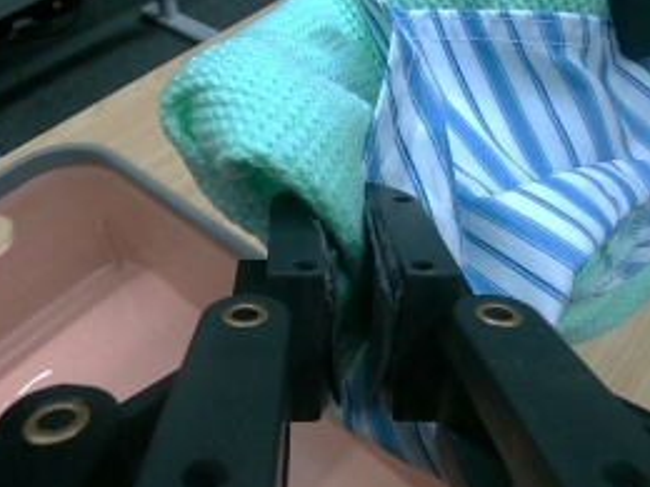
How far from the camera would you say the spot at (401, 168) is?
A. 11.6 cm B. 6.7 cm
A.
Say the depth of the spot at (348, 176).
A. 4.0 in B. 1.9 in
A.
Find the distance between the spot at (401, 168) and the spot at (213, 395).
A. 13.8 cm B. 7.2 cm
B.
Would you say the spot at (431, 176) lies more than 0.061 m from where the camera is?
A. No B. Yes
B.
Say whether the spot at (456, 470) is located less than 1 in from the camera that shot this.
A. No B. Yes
A.
